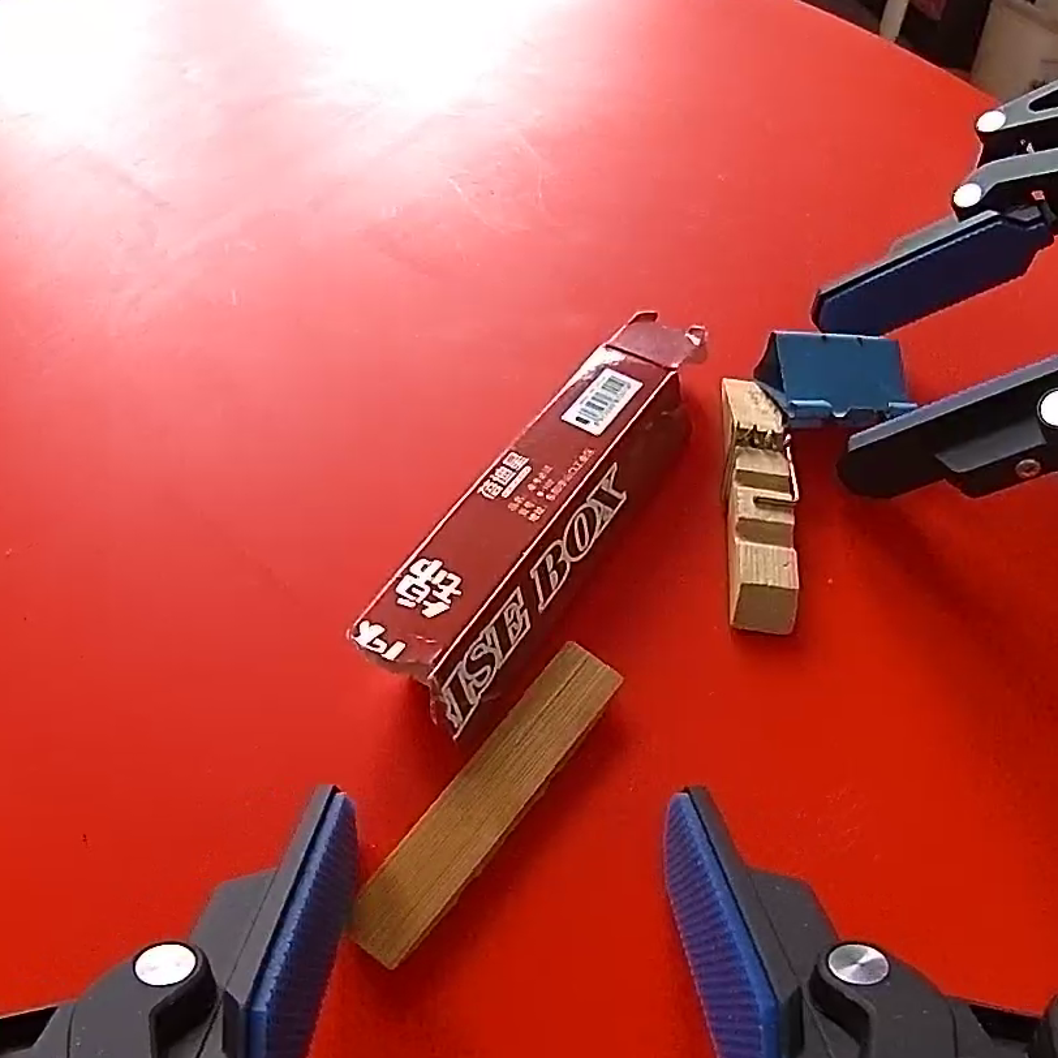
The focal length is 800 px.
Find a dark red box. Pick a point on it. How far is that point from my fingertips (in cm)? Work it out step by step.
Where the fingertips would meet: pixel (512, 825), depth ~ 13.1 cm
Dark red box: pixel (485, 589), depth ~ 12.5 cm
Ahead = object depth - fingertip depth = 12.5 - 13.1 = -0.6 cm
Right of the fingertips ~ -0.4 cm
Down from the fingertips ~ -3.9 cm
Total distance = sqrt(ahead**2 + right**2 + down**2) = sqrt((-0.6)**2 + (-0.4)**2 + (-3.9)**2) = 4.0 cm
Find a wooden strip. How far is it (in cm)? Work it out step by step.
Location: (441, 854)
Opposite edges: (363, 949), (600, 662)
Size in pixels = sqrt((600 - 363)**2 + (949 - 662)**2) = 372 px
Physical size ~ 5.9 cm
Distance from the camera = focal length * physical size / size in pixels = 800 * 5.9 / 372 = 12.7 cm
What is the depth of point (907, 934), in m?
0.114
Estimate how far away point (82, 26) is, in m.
0.279
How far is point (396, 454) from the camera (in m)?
0.155
